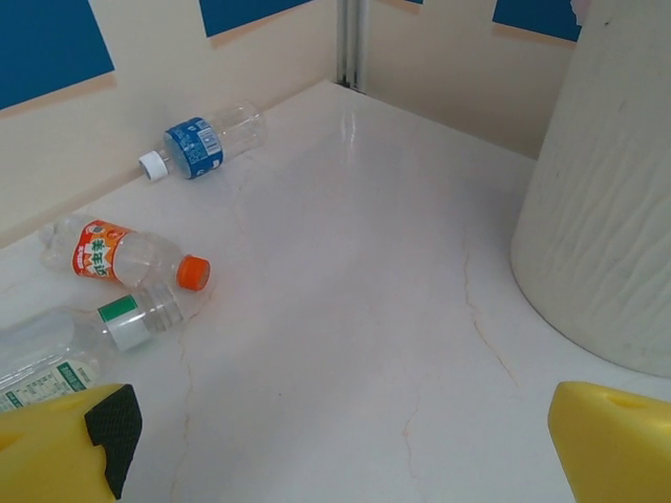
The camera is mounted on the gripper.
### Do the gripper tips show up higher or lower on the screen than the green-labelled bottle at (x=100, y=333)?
lower

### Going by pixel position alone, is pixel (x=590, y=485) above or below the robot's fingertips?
below

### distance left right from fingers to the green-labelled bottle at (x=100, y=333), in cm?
left: 18.3

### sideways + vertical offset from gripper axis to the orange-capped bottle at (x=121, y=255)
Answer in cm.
left: 19.1, down: 8.7

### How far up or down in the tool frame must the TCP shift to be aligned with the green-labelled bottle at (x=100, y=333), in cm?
down: 12.0

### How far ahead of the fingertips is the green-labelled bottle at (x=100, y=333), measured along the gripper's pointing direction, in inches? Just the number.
7.2

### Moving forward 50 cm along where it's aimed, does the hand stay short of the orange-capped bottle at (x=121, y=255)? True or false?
false

